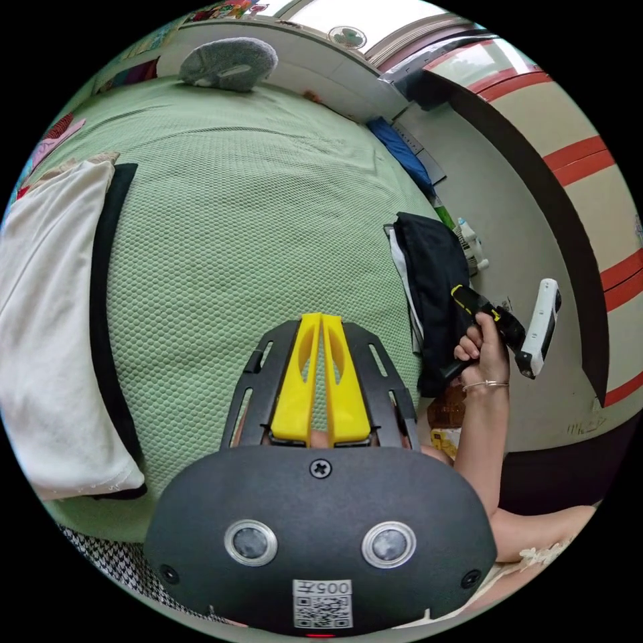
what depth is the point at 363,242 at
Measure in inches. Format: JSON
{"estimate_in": 14.7}

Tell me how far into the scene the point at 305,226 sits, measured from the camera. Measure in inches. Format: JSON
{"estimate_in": 12.2}

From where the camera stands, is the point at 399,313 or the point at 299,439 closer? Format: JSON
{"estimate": "point at 299,439"}

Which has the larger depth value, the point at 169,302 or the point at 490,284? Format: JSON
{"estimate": "point at 490,284"}

